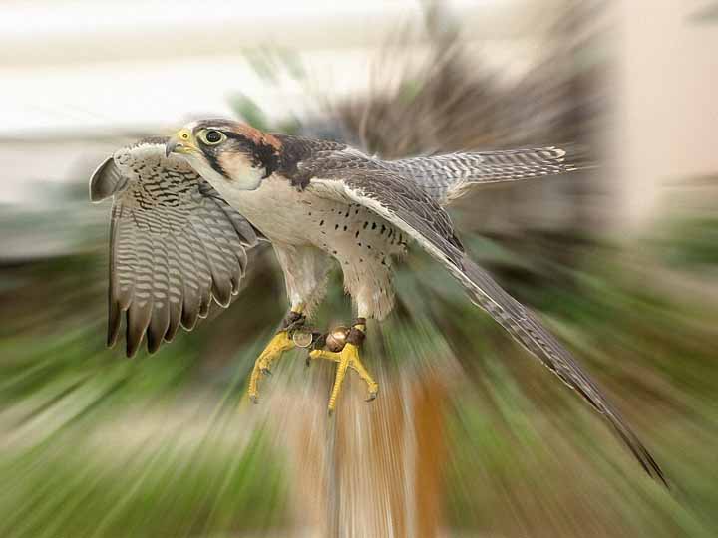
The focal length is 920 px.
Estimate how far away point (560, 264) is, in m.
0.729
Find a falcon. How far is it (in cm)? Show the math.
Pixel: (309, 235)
Edges: (94, 199), (652, 458)
Span in the image = sqrt((652 - 94)**2 + (458 - 199)**2) = 615 px
Physical span ~ 42.0 cm
Depth = focal length * physical span / span in the image = 920 * 42.0 / 615 = 62.8 cm
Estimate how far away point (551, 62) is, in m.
0.750
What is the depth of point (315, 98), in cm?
79.3
